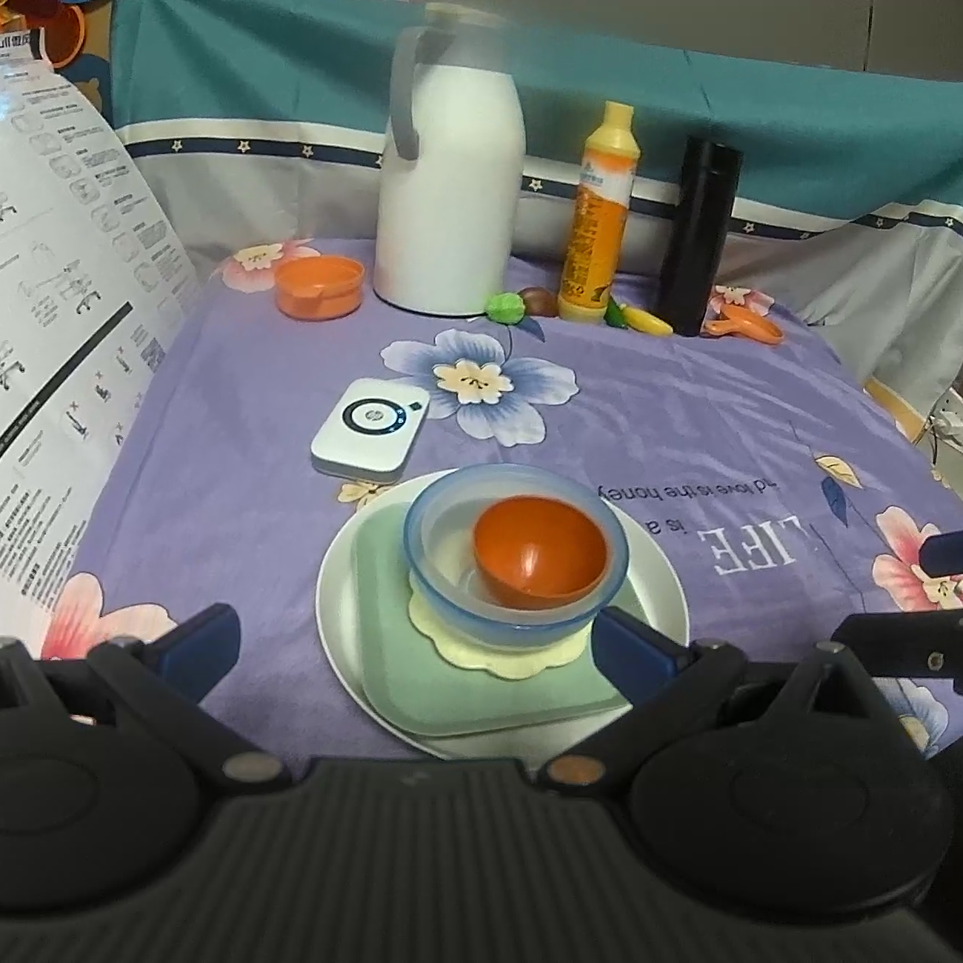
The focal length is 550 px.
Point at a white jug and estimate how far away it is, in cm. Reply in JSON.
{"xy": [449, 193], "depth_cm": 46.5}
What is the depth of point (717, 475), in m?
0.380
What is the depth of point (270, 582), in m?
0.288
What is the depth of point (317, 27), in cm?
46.9
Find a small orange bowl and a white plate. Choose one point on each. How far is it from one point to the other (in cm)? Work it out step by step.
Small orange bowl: pixel (539, 550), depth ≈ 26.9 cm
White plate: pixel (660, 586), depth ≈ 27.2 cm
Difference across the image ≈ 7.4 cm
Depth difference = 27.2 − 26.9 = 0.3 cm
Straight-line distance = √(difference across the image² + depth difference²) = √(7.4² + 0.3²) = 7.4 cm
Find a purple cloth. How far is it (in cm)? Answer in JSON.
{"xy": [667, 415], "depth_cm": 43.7}
